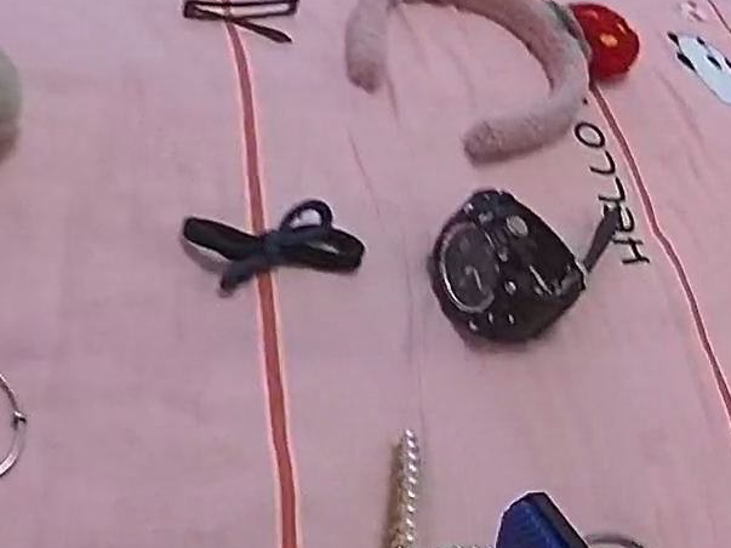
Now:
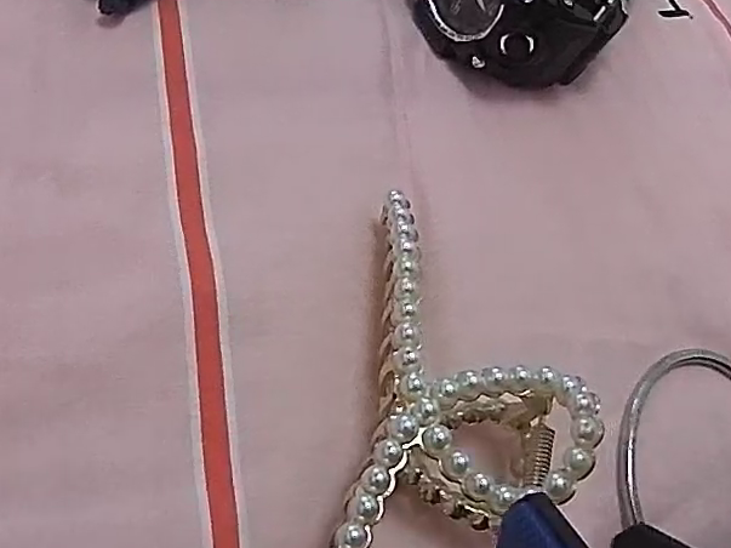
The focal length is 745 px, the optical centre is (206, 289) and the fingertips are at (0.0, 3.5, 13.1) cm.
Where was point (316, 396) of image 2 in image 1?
out of view
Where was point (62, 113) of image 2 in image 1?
[194, 359]
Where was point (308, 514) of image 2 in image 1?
out of view
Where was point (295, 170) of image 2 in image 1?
[345, 409]
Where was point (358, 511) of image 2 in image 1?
out of view
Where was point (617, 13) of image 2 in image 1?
[578, 285]
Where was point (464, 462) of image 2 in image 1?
out of view
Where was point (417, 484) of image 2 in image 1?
out of view
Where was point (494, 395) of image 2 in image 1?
out of view
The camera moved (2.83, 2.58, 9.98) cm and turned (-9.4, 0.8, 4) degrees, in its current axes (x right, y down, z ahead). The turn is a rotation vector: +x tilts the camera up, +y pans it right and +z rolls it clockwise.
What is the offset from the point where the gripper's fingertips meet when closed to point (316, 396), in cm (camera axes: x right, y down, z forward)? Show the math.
In image 1: out of view, so can't triangulate
Estimated depth ≈ 15.9 cm
Right of the camera = (x - centre x) · depth / focal length = (316 - 206) · 15.9 / 745 = 2.3 cm
Down from the camera = (y - centre y) · depth / focal length = (396 - 289) · 15.9 / 745 = 2.3 cm
From the fingertips = (right, down, depth) - fingertips = (2.3, 2.3, 15.9) - (0.0, 3.5, 13.1) = (2.3, -1.2, 2.8) cm
Between the fingers? no
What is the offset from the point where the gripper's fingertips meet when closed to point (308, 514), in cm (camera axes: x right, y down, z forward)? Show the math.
In image 1: out of view, so can't triangulate
Estimated depth ≈ 14.8 cm
Right of the camera ≈ 2.1 cm
Down from the camera ≈ 4.7 cm
From the fingertips = (right, down, depth) - fingertips = (2.1, 4.7, 14.8) - (0.0, 3.5, 13.1) = (2.1, 1.2, 1.7) cm
Between the fingers? maybe
